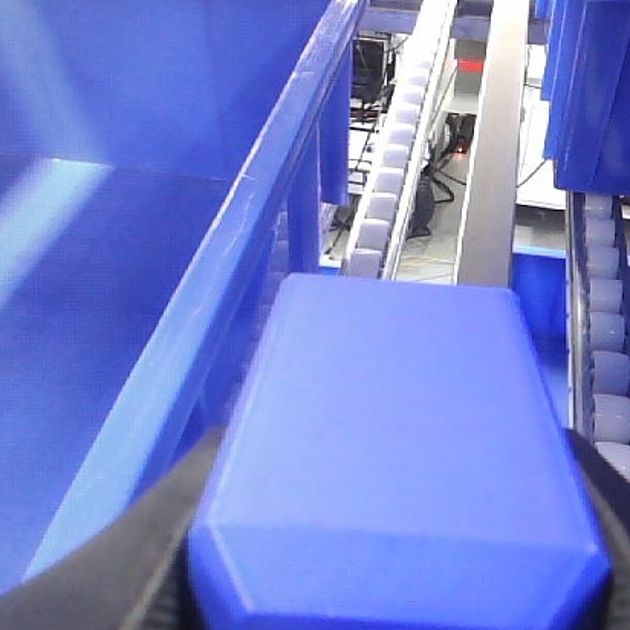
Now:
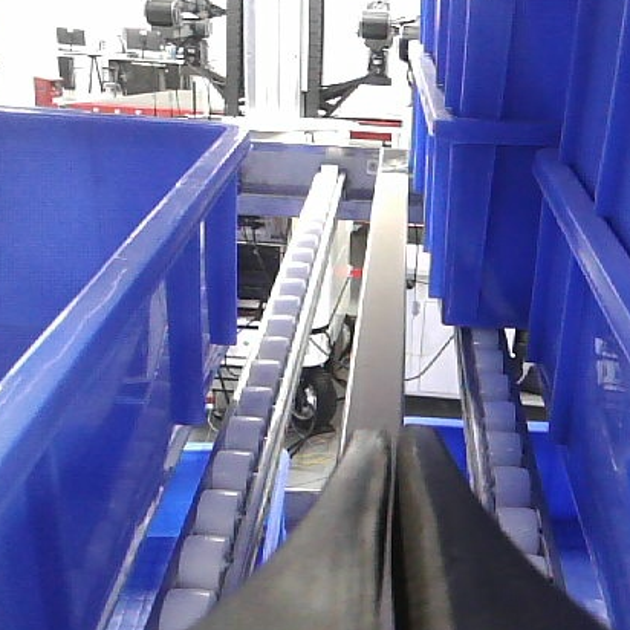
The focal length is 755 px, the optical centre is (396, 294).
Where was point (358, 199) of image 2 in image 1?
[473, 15]
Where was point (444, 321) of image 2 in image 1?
[555, 181]
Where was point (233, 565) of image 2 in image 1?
hidden
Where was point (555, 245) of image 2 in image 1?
out of view
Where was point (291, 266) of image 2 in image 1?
[401, 108]
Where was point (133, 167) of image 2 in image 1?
[247, 19]
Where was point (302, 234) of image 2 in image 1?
[412, 66]
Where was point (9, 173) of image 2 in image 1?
[126, 20]
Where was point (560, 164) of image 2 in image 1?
out of view
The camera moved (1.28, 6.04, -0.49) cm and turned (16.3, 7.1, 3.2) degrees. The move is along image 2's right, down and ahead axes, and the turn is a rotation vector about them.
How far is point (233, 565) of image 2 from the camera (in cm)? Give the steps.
Match in image 1: hidden, so can't triangulate
Estimated depth ≈ 40.2 cm
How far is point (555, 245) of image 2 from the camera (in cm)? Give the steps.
Match in image 1: out of view, so can't triangulate
Estimated depth ≈ 50.3 cm
